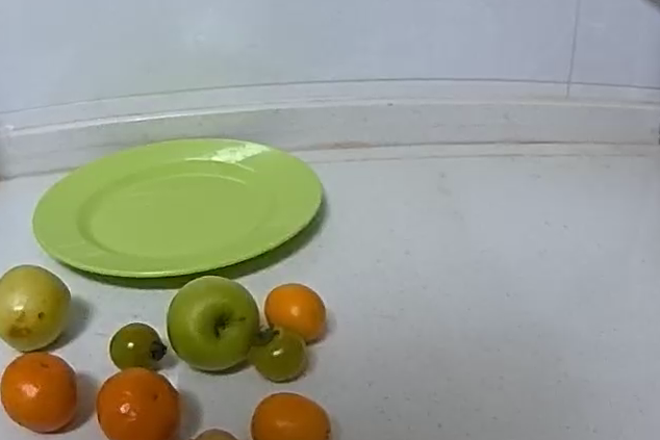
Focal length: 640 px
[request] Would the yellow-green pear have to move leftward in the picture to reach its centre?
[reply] No.
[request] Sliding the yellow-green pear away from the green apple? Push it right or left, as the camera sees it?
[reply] Left.
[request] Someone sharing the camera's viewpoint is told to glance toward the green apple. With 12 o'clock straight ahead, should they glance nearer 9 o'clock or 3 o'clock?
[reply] 9 o'clock.
